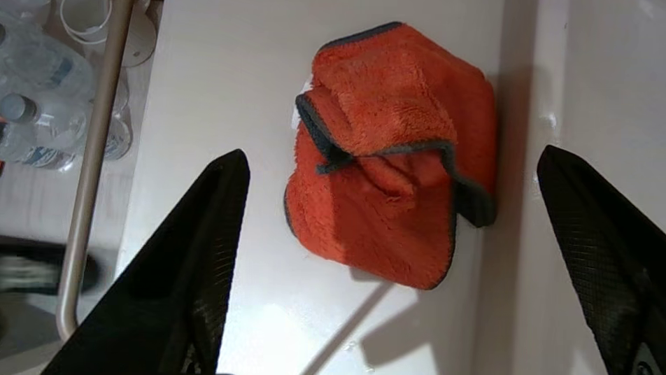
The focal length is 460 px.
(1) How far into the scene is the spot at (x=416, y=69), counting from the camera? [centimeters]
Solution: 21.1
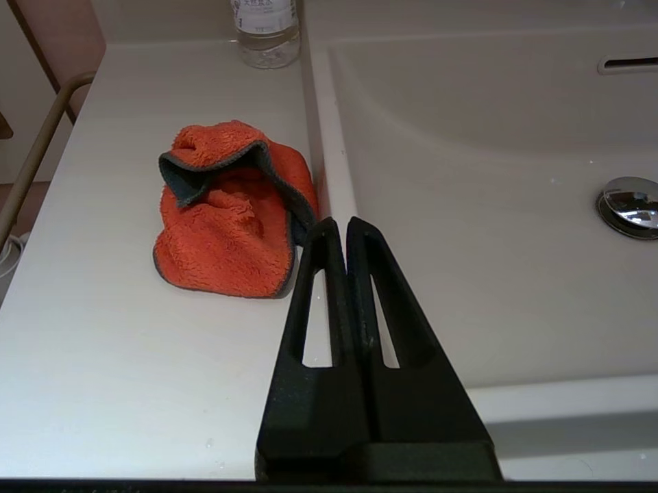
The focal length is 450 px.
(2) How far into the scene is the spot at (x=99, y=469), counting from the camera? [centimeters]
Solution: 22.0
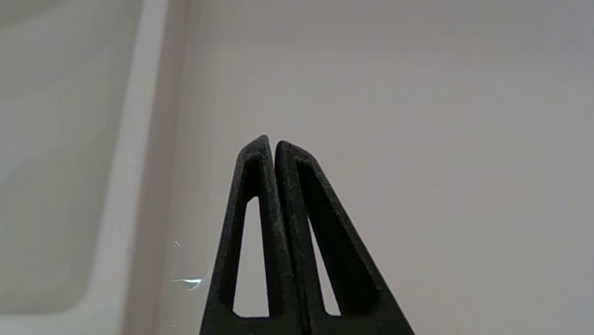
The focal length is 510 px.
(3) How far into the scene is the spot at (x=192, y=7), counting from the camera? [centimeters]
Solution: 37.3
